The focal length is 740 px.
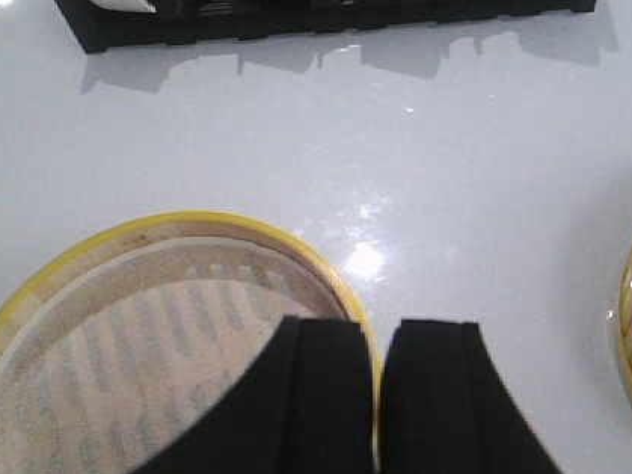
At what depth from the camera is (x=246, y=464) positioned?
0.259 feet

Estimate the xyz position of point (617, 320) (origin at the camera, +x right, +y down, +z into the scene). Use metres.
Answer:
(0.174, 0.048, 0.417)

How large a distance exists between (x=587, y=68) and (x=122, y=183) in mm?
347

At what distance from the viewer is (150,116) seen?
1.858 feet

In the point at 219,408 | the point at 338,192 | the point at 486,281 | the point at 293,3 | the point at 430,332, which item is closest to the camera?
the point at 219,408

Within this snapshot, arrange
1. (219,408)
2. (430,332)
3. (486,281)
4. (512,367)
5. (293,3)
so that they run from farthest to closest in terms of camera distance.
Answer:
(293,3) > (486,281) > (512,367) > (430,332) > (219,408)

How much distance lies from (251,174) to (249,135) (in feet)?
0.116

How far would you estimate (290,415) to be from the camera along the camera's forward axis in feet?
0.296

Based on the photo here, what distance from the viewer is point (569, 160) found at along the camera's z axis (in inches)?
19.31

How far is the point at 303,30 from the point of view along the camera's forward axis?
584 mm

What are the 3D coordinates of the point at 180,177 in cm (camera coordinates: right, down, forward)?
(-9.6, -4.2, 53.3)

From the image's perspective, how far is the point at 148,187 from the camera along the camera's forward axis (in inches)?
20.98

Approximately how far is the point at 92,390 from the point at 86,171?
0.180 metres

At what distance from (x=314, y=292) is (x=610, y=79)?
0.274 metres

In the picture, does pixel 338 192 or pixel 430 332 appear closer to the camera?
pixel 430 332

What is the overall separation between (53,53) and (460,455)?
0.602 m

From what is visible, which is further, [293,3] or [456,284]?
[293,3]

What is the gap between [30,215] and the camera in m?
0.535

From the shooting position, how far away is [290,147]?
53.2 cm

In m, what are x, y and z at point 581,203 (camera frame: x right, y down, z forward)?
(0.174, -0.022, 0.472)

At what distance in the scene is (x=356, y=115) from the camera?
53.8 cm

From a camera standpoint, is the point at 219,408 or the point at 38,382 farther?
the point at 38,382

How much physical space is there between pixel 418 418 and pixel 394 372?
12 millimetres
